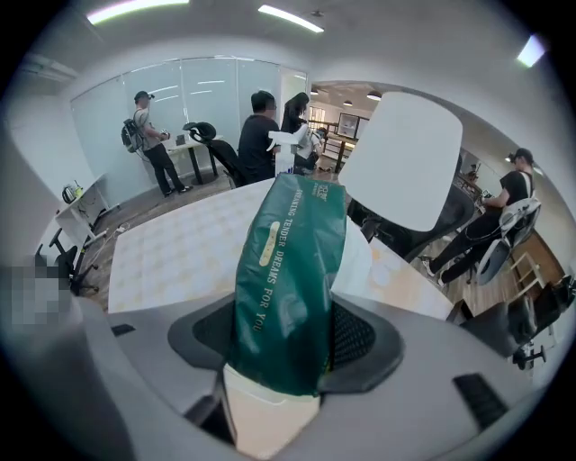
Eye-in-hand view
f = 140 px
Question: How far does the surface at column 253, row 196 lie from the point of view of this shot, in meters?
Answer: 0.55 meters

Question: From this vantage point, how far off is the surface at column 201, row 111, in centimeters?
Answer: 196 centimeters

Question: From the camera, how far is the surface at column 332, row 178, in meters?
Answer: 2.60 meters

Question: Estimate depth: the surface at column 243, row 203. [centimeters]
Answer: 51 centimeters

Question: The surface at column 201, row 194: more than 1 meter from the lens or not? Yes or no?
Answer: yes

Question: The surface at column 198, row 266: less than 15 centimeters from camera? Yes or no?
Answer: no

